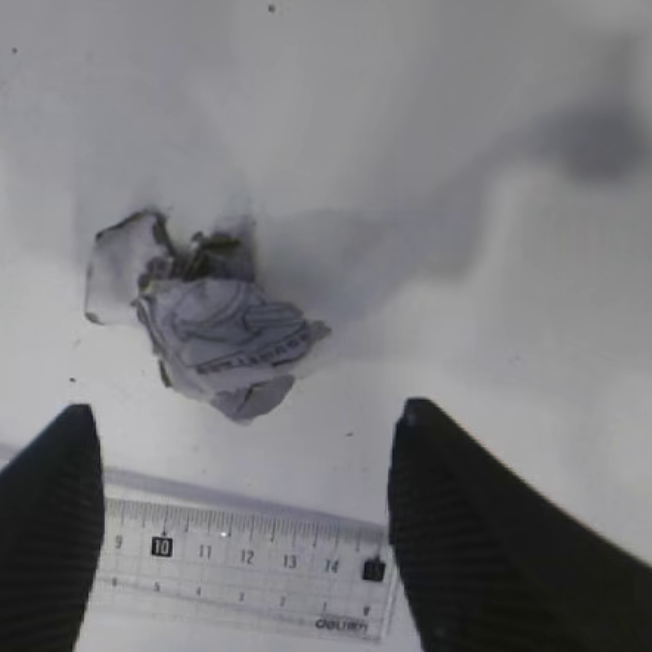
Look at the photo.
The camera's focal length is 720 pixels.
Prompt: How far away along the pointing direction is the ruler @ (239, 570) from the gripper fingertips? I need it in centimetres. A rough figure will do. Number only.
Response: 3

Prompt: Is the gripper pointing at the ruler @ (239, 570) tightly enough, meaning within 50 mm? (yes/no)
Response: No.

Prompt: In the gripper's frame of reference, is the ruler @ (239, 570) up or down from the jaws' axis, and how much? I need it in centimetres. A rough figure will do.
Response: down: 6

